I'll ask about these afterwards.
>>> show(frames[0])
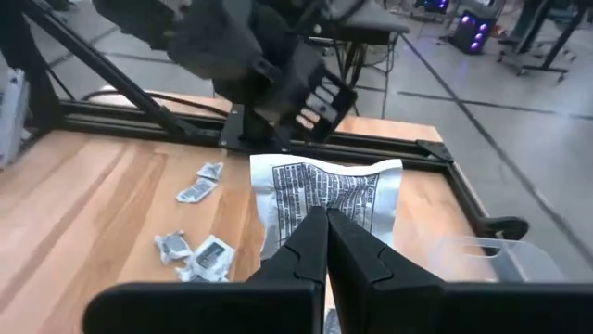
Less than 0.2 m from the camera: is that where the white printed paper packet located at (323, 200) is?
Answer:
yes
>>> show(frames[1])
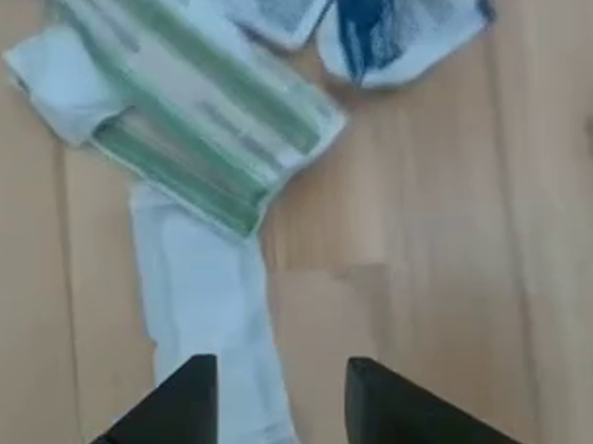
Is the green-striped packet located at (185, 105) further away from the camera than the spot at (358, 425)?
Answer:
yes
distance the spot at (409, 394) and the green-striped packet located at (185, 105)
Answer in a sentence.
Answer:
The distance from the spot at (409, 394) to the green-striped packet located at (185, 105) is 0.11 m.
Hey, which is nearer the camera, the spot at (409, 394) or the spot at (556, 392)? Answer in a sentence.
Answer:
Between the spot at (409, 394) and the spot at (556, 392), the one closer to the camera is the spot at (409, 394).
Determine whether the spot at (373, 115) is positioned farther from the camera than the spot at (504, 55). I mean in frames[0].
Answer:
no
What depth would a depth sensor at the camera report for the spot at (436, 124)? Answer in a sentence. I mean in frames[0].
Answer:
In camera coordinates, the spot at (436, 124) has a depth of 2.59 m.
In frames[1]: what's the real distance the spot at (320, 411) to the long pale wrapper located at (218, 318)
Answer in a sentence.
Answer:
The straight-line distance between the spot at (320, 411) and the long pale wrapper located at (218, 318) is 0.04 m.
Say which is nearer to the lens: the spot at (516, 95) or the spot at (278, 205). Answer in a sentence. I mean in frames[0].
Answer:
Of the spot at (516, 95) and the spot at (278, 205), the lower depth value goes to the spot at (278, 205).
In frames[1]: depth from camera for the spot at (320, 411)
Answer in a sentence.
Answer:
The picture puts the spot at (320, 411) at a depth of 0.17 m.
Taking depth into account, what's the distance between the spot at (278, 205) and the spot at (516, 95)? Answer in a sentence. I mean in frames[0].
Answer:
Between the spot at (278, 205) and the spot at (516, 95), the distance is 4.14 m.
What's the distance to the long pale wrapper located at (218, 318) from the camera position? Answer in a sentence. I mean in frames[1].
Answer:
From the look of it, the long pale wrapper located at (218, 318) is 0.17 m from the camera.
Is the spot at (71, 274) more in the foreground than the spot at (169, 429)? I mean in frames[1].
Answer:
no
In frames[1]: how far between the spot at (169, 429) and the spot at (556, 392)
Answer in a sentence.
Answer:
The spot at (169, 429) and the spot at (556, 392) are 0.13 m apart.
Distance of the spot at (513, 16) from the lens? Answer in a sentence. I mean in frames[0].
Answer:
In camera coordinates, the spot at (513, 16) has a depth of 4.25 m.
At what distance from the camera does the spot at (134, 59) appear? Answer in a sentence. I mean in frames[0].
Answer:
From the look of it, the spot at (134, 59) is 2.67 m from the camera.
